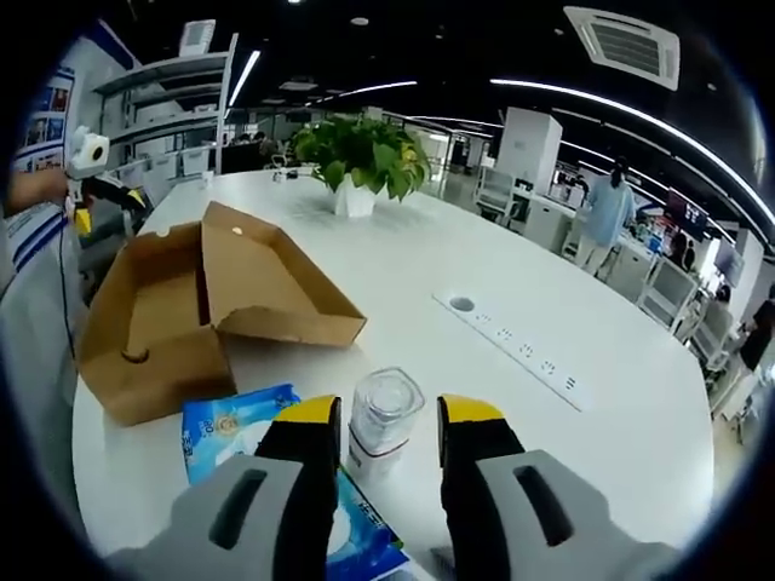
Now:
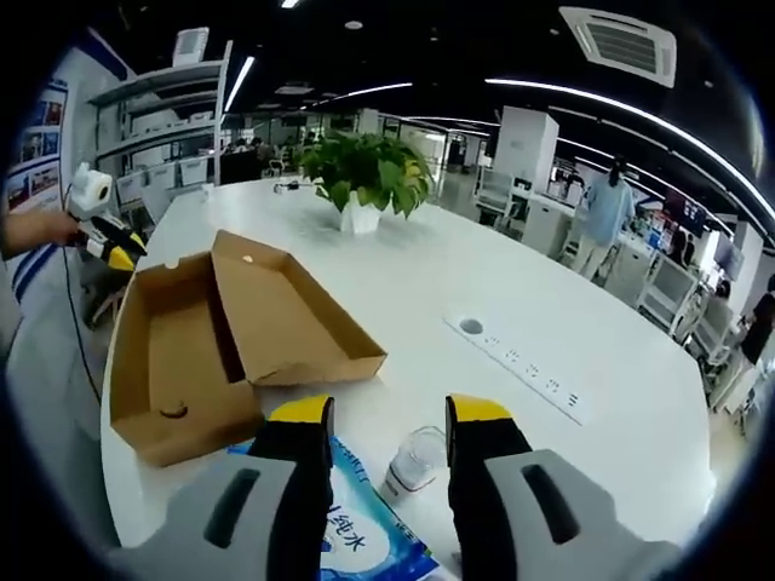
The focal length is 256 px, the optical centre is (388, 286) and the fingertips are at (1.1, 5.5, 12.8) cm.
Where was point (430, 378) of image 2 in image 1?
[415, 350]
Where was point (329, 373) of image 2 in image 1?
[306, 333]
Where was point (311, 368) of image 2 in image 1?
[283, 323]
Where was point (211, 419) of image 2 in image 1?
[176, 369]
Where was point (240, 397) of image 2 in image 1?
[205, 344]
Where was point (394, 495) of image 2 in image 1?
[357, 467]
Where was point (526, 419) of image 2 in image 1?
[518, 400]
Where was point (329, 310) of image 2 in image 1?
[313, 278]
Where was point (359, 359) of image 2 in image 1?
[332, 316]
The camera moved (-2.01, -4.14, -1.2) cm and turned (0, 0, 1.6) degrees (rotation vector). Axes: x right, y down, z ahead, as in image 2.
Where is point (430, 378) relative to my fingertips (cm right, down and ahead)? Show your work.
Same point in image 1: (415, 350)
Lens distortion: too large to triangulate
Depth ≈ 31.2 cm
Right of the camera ≈ 5.4 cm
Down from the camera ≈ 11.9 cm
From the fingertips = (right, down, depth) - fingertips = (5.4, 11.9, 31.2) - (1.1, 5.5, 12.8) = (4.3, 6.4, 18.4) cm
Is that point where the fingertips would close? no
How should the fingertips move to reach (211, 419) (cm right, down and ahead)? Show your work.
Same point in image 1: (176, 369)
Lens distortion: too large to triangulate
Depth ≈ 15.8 cm
Right of the camera ≈ -15.3 cm
Down from the camera ≈ 11.5 cm
From the fingertips = (right, down, depth) - fingertips = (-15.3, 11.5, 15.8) - (1.1, 5.5, 12.8) = (-16.4, 6.0, 3.0) cm
Is that point where the fingertips would close? no
